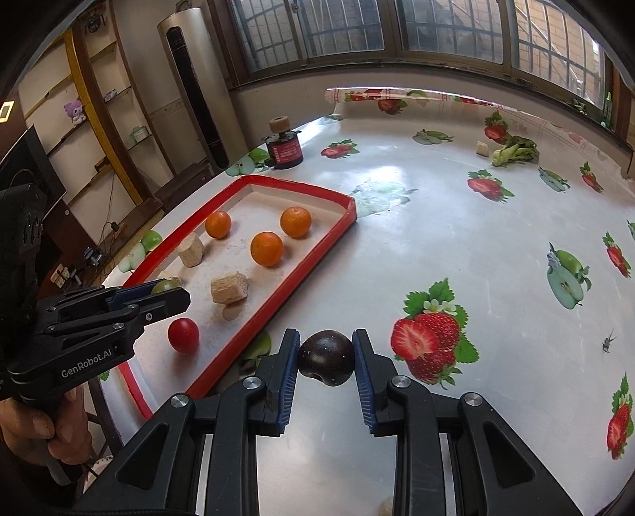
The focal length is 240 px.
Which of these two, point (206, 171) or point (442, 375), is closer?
point (442, 375)

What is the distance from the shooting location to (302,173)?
1.228 feet

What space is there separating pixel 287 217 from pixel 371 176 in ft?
0.515

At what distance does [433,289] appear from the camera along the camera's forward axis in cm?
20.1

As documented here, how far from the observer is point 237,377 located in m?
0.182

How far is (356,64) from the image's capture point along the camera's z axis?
97.9 cm

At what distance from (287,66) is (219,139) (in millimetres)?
766

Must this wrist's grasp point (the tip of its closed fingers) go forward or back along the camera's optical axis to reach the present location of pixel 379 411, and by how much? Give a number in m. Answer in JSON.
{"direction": "back", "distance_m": 0.063}

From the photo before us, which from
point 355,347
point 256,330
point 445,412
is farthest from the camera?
point 256,330

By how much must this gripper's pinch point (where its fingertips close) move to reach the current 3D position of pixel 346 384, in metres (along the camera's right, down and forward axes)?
(0.016, 0.045, 0.037)

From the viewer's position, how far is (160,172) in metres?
1.585

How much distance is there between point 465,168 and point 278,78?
1.641m

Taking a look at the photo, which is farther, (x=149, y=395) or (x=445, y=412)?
(x=149, y=395)

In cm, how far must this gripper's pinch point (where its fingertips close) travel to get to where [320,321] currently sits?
7.4

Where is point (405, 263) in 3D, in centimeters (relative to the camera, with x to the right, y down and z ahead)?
(7.8, -1.0, 22.4)

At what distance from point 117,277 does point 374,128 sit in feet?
1.878

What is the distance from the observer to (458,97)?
34.2 centimetres

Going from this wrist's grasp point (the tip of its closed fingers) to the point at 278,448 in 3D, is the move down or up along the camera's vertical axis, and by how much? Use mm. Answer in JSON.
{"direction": "down", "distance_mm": 90}

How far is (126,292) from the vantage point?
0.142 m

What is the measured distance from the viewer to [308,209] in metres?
0.299

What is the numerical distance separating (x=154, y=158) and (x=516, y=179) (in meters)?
2.213

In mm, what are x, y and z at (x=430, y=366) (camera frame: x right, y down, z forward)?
(79, 70, 161)

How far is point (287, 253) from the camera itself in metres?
0.258

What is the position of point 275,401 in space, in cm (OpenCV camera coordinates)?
(-1.5, 4.0, 6.9)

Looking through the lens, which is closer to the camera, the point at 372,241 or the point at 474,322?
the point at 474,322

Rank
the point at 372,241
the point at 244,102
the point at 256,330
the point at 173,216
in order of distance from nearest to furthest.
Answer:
1. the point at 256,330
2. the point at 372,241
3. the point at 173,216
4. the point at 244,102

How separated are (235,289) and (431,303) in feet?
0.570
